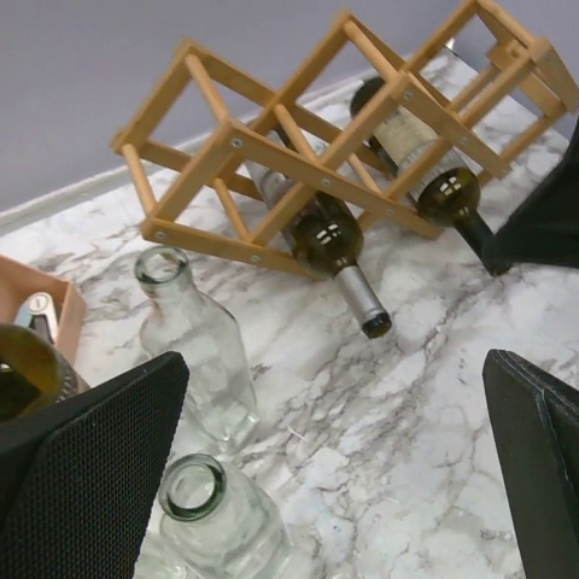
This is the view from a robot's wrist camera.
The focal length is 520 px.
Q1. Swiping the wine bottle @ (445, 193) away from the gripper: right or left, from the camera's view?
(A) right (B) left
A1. (A)

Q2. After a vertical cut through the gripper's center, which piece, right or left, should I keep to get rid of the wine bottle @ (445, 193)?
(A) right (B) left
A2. (B)

